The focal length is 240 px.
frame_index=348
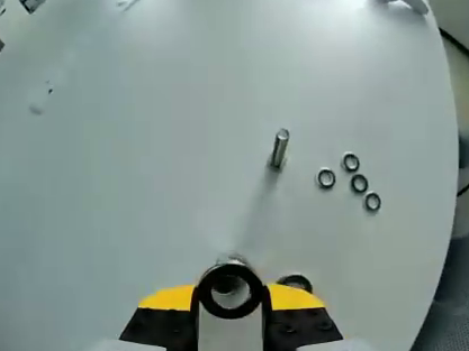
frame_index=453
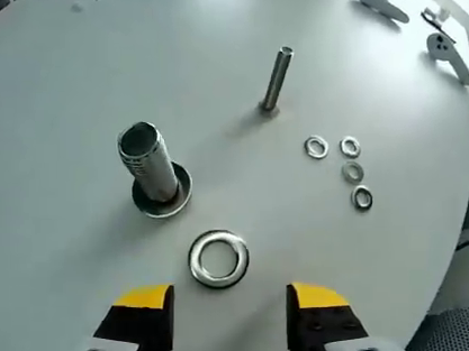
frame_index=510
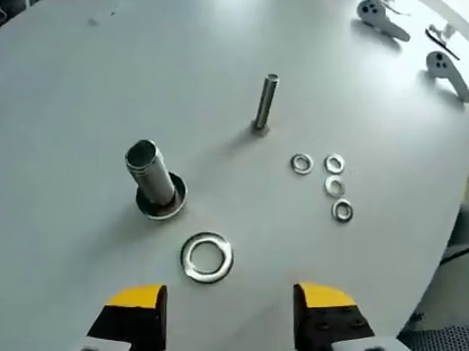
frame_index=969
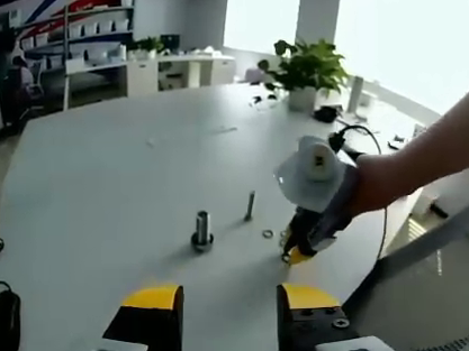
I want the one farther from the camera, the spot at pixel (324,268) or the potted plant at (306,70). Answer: I'd go with the potted plant at (306,70).
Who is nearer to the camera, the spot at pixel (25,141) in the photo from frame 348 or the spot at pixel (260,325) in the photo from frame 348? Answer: It looks like the spot at pixel (260,325) in the photo from frame 348 is nearer.
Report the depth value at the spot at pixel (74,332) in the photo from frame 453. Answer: About 10.4 cm.
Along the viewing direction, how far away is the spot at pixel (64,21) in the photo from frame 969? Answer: Estimated at 315.4 cm.
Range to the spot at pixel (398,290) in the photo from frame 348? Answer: I'd estimate 17.0 cm.
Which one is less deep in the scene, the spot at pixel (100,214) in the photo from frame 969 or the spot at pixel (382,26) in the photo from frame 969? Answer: It's the spot at pixel (100,214) in the photo from frame 969.
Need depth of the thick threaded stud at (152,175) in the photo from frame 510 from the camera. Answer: The thick threaded stud at (152,175) in the photo from frame 510 sits about 12.2 cm away.
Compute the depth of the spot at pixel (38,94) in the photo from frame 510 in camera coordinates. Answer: About 21.9 cm from the camera.
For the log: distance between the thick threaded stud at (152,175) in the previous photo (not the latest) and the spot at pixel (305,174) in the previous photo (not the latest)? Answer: Estimated: 12.3 cm.
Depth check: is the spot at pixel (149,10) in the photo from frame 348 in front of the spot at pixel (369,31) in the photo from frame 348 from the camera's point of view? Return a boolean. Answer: False
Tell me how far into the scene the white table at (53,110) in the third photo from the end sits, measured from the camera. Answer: Approximately 17.0 cm.
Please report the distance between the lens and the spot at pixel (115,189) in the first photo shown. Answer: Its depth is about 22.2 cm.
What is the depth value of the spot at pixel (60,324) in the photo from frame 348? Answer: Close to 18.1 cm.
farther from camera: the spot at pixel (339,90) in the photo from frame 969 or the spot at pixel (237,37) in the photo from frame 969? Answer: The spot at pixel (237,37) in the photo from frame 969, by depth.
